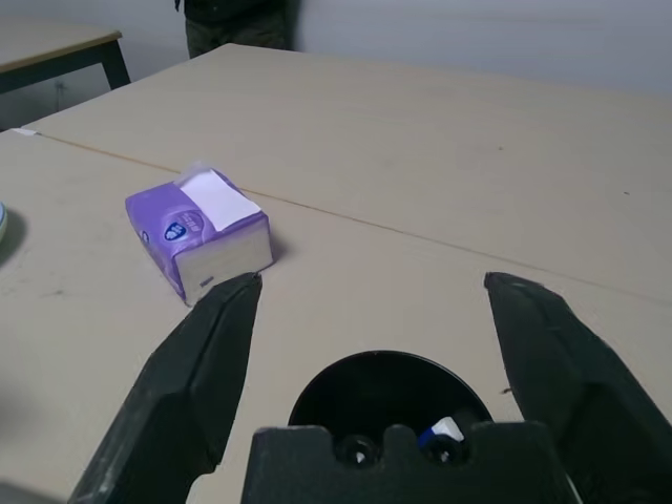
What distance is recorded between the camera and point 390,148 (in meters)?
0.604

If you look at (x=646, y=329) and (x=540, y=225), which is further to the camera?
(x=540, y=225)

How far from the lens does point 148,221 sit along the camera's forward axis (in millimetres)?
376

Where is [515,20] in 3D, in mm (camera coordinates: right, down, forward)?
(477, -589, 1061)

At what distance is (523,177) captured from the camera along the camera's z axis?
529mm

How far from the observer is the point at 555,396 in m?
0.083

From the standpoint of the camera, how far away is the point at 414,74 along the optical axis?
877 millimetres

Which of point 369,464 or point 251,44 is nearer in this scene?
point 369,464

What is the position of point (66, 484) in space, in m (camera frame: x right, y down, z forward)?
(-0.163, 0.146, 0.256)

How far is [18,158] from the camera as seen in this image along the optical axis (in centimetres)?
62.0

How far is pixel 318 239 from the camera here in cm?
44.3

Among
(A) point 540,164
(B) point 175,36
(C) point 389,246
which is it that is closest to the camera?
(C) point 389,246

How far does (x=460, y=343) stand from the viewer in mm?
332

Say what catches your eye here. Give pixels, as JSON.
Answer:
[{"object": "pen", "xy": [443, 431]}]

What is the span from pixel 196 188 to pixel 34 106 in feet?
7.647

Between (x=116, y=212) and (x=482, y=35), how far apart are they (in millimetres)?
1055

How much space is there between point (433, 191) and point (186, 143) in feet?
1.262

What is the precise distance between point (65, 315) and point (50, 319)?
0.46 inches
